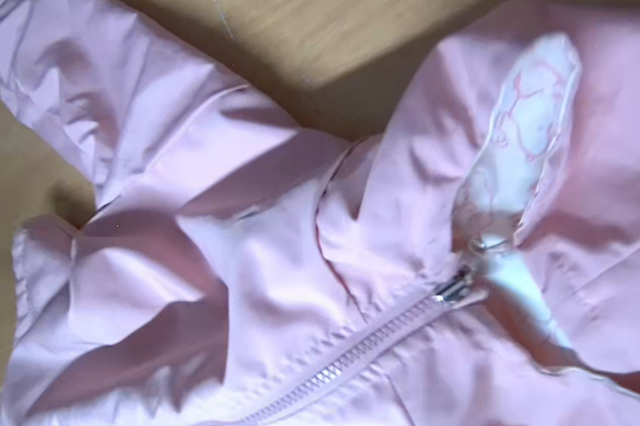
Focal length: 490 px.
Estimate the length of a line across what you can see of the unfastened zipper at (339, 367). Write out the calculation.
Physical size ≈ 13.3 cm
Edges: (257, 425), (472, 277)
Size in the image = √((472 - 257)² + (425 - 277)²) = 261 px
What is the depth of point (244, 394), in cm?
24.3
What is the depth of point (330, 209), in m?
0.219
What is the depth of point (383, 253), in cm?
21.2
